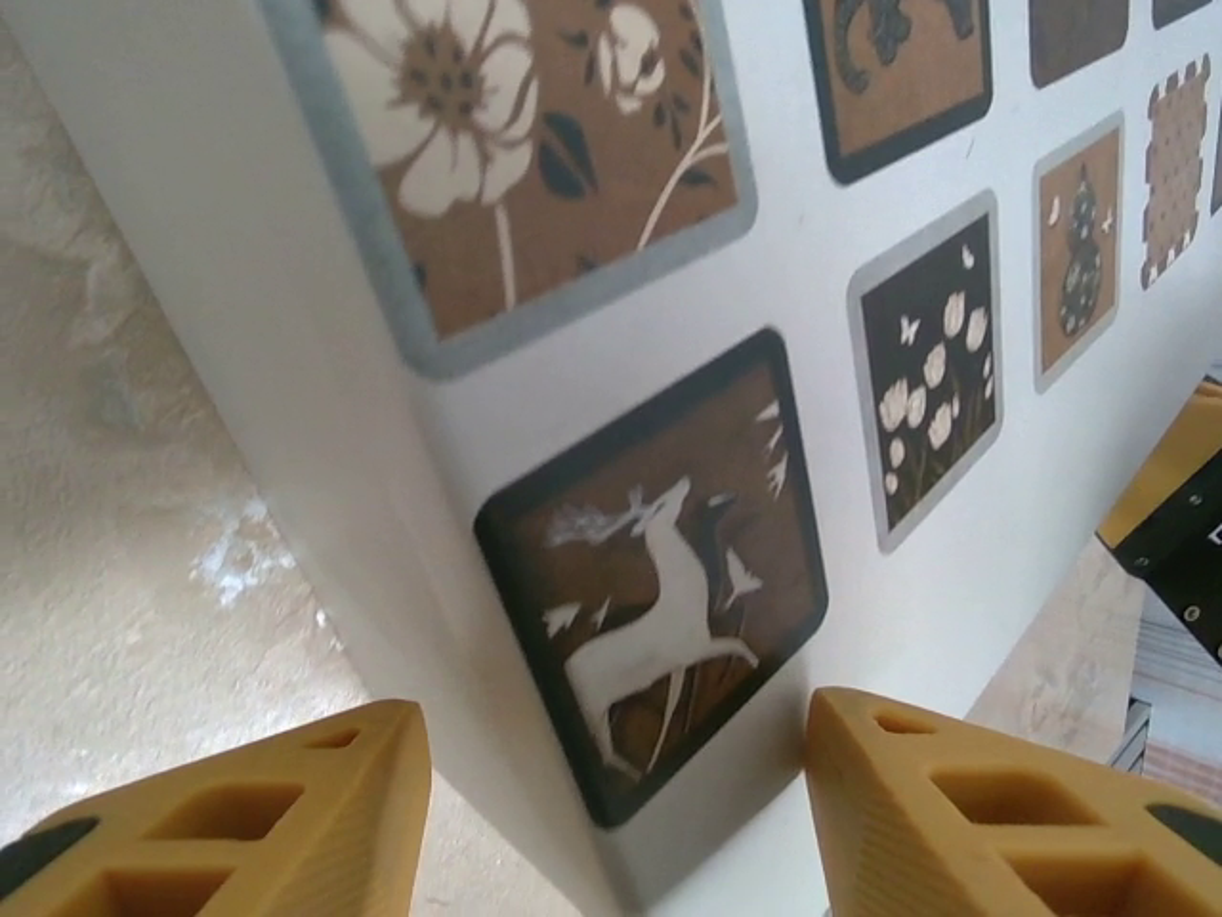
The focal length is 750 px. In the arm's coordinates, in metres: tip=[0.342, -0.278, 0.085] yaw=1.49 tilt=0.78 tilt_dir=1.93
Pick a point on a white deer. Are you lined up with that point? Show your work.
White deer: at (617, 663)
Where the gripper would land if lowered vertically: (609, 725)
Gap right in the image ≈ -0.016 m
Gap up in the image ≈ 0.019 m
Image right, in the arm's axes = (cos(yaw), sin(yaw)) = (cos(1.49), sin(1.49)) = (0.081, 0.997)
Image up, in the arm's axes = (-sin(yaw), cos(yaw)) = (-0.997, 0.081)
Move = gap right × image right + gap up × image up = -0.016 × (0.081, 0.997) + 0.019 × (-0.997, 0.081) = (-0.020, -0.014) m
Target = tip + move = (0.342, -0.278) + (-0.020, -0.014) = (0.322, -0.292) m
Distance to move = √((-0.020)² + (-0.014)²) = 0.024 m
Lined up (within 0.02 m)? 0.024 ≥ 0.02, so no
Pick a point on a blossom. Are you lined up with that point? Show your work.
Blossom: at (440, 81)
Where the gripper would land if lowered vertically: (609, 725)
Gap right in the image ≈ -0.033 m
Gap up in the image ≈ 0.065 m
Image right, in the arm's axes = (cos(yaw), sin(yaw)) = (cos(1.49), sin(1.49)) = (0.081, 0.997)
Image up, in the arm's axes = (-sin(yaw), cos(yaw)) = (-0.997, 0.081)
Move = gap right × image right + gap up × image up = -0.033 × (0.081, 0.997) + 0.065 × (-0.997, 0.081) = (-0.067, -0.028) m
Target = tip + move = (0.342, -0.278) + (-0.067, -0.028) = (0.275, -0.306) m
Distance to move = √((-0.067)² + (-0.028)²) = 0.073 m
Lined up (within 0.02 m)? 0.073 ≥ 0.02, so no
